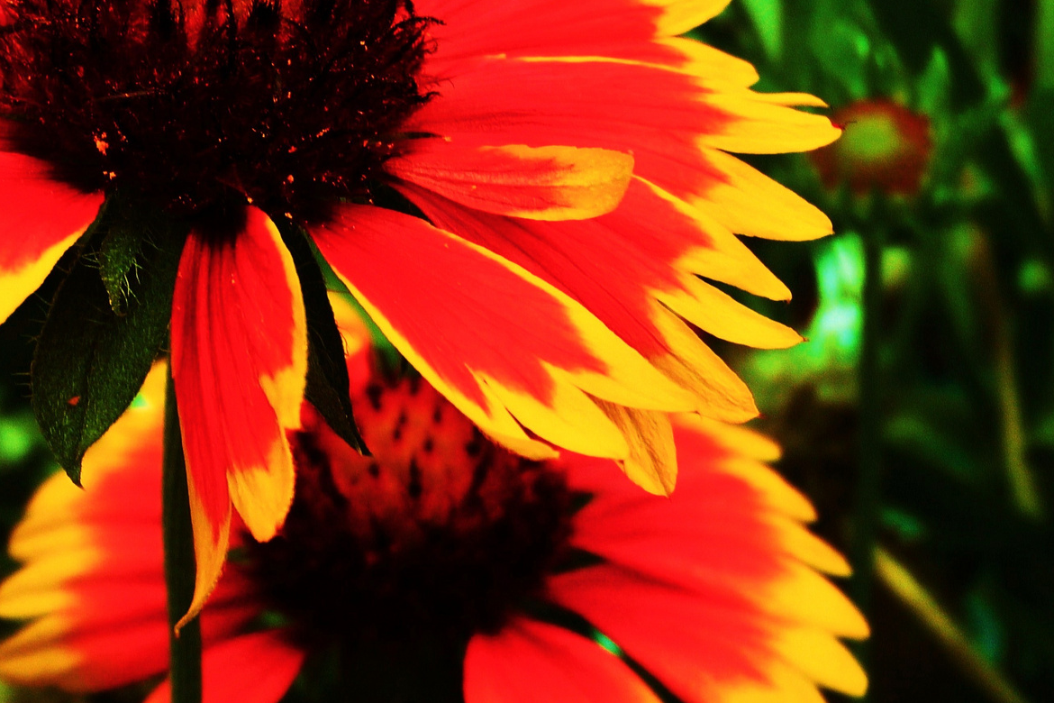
(1) please estimate depth for the red petal at x=238, y=384
(A) 277 millimetres
(B) 128 millimetres
(C) 59 millimetres
(D) 600 millimetres
Solution: (B) 128 millimetres
(2) So how long's the red petal at x=238, y=384?
(A) 14 millimetres
(B) 24 millimetres
(C) 8 millimetres
(D) 4 millimetres
Solution: (B) 24 millimetres
(3) Not the pixel distance, the real one: how far is the spiky disc florets at x=207, y=47 from the red petal at x=238, y=384?
(A) 24 millimetres
(B) 39 millimetres
(C) 105 millimetres
(D) 64 millimetres
Solution: (A) 24 millimetres
(4) Find the true width of the green leaf at x=103, y=339. I need it in mm.
Solution: 7 millimetres.
